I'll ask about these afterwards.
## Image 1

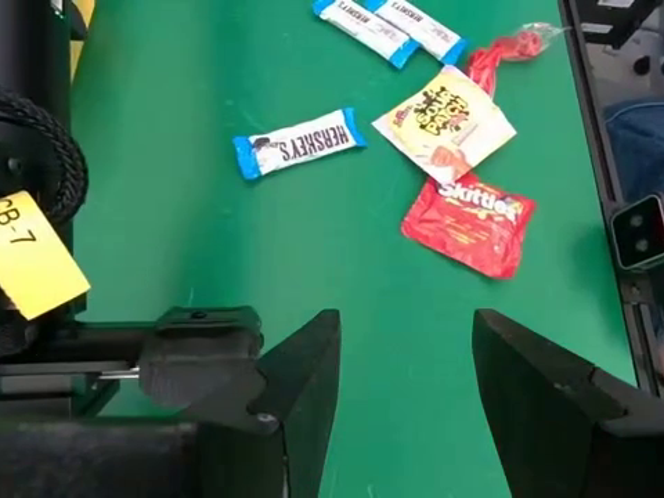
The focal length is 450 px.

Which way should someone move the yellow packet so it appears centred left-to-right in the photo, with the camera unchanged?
left
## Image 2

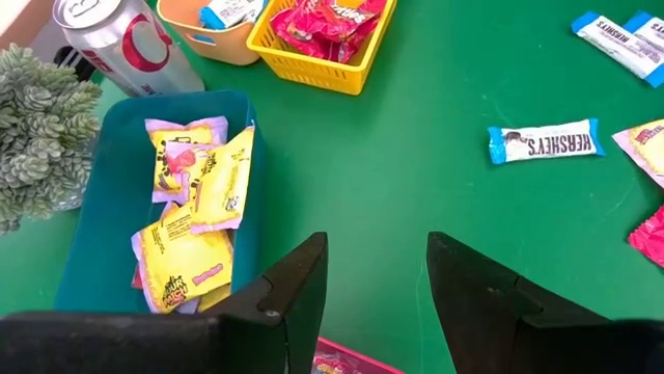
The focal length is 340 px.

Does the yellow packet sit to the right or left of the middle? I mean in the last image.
left
